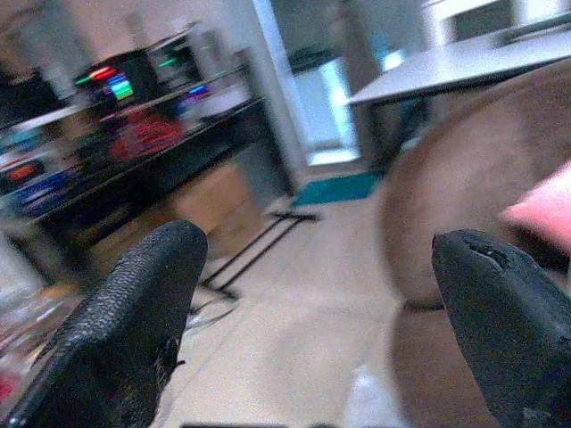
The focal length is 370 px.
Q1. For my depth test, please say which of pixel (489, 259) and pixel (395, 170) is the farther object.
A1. pixel (395, 170)

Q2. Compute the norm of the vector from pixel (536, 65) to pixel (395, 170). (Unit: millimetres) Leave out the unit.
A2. 400

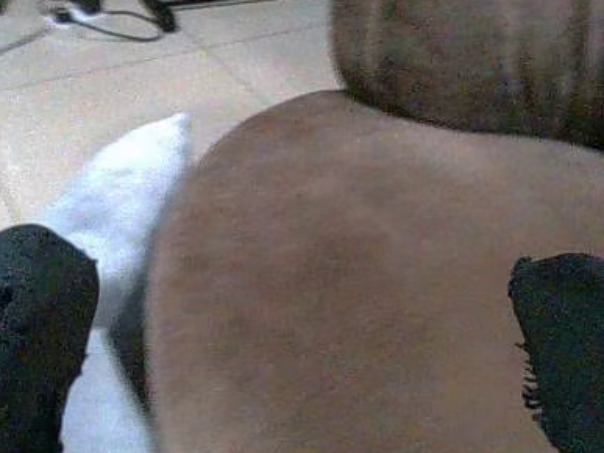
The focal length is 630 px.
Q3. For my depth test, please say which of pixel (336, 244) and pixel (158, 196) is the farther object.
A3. pixel (158, 196)

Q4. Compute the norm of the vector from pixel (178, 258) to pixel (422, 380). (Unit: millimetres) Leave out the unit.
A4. 187

